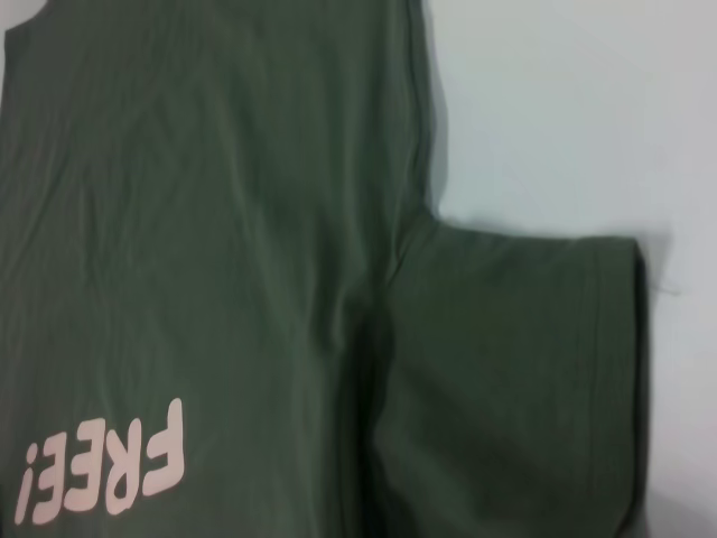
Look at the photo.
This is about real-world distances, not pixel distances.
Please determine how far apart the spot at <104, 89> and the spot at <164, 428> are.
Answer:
31.6 centimetres
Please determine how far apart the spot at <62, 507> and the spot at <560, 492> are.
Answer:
31.8 centimetres
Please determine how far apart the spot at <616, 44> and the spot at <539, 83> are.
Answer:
3.2 centimetres
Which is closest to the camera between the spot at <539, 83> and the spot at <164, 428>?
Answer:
the spot at <539, 83>
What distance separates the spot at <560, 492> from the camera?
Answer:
22.2 centimetres
